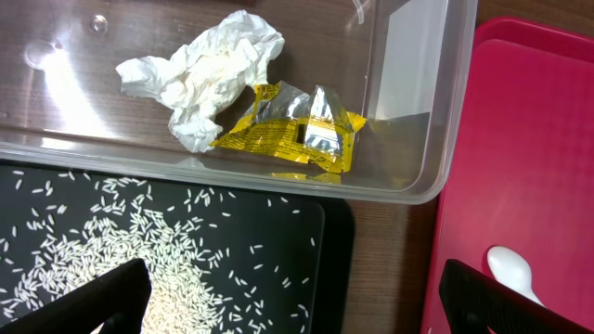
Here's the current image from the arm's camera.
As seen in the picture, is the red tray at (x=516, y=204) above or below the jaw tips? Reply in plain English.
The red tray at (x=516, y=204) appears above the jaw tips in the picture.
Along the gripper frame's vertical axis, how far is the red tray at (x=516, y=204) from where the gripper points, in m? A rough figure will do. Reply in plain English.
You'd move 0.08 m down.
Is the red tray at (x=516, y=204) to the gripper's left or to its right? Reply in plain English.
I'd say right.
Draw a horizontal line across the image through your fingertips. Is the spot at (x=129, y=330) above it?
No.
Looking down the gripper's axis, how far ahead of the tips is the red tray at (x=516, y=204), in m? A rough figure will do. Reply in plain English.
Looks like 0.16 m.
